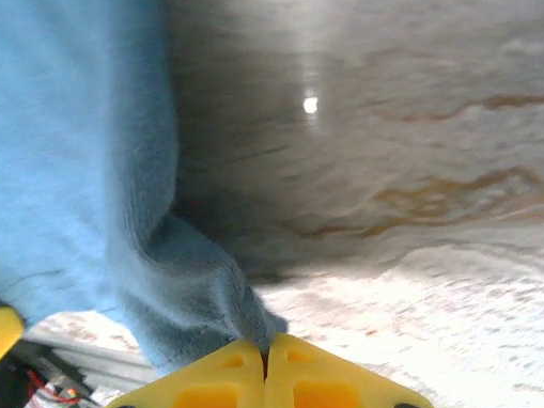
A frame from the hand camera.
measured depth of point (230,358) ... 8.1 cm
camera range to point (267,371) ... 7.6 cm
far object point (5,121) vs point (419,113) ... Point (5,121)
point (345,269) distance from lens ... 10.1 cm
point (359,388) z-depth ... 6.9 cm
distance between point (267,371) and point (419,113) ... 5.1 cm
